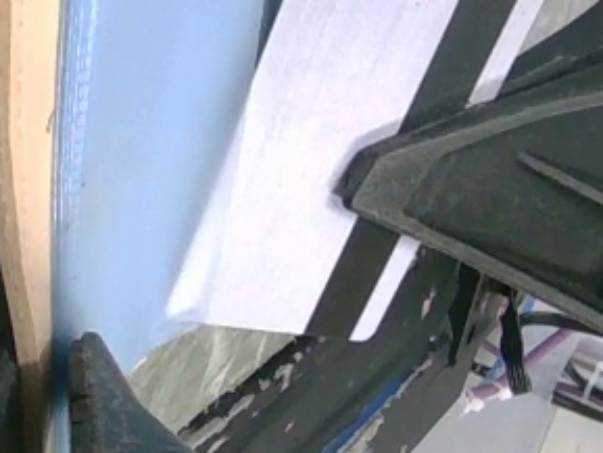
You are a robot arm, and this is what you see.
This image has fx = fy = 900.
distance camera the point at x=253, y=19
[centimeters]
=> 16.4 cm
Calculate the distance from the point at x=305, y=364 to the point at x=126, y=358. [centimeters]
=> 11.4 cm
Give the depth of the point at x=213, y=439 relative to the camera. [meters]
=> 0.238 m
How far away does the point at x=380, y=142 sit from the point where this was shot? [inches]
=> 7.4 in
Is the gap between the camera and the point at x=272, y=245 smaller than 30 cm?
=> yes
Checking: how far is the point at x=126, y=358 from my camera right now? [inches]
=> 6.7 in
